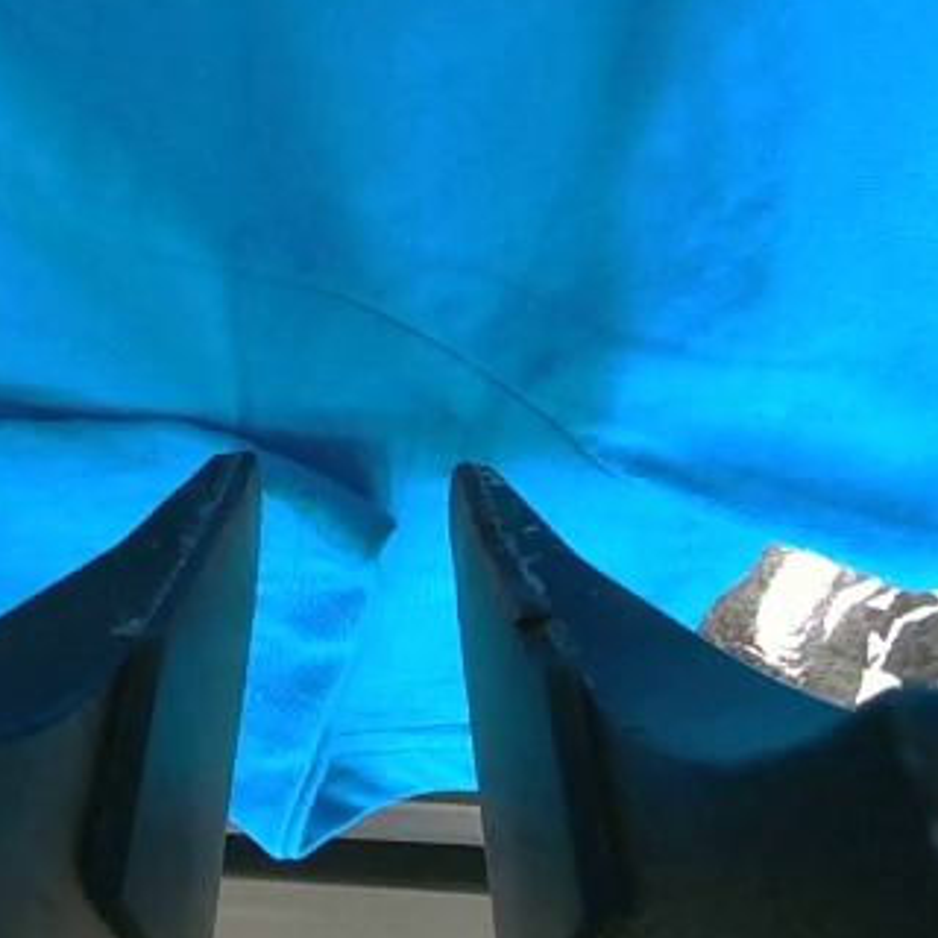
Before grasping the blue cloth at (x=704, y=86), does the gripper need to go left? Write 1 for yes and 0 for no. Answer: 0
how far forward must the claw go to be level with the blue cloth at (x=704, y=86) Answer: The blue cloth at (x=704, y=86) is 1.5cm ahead.
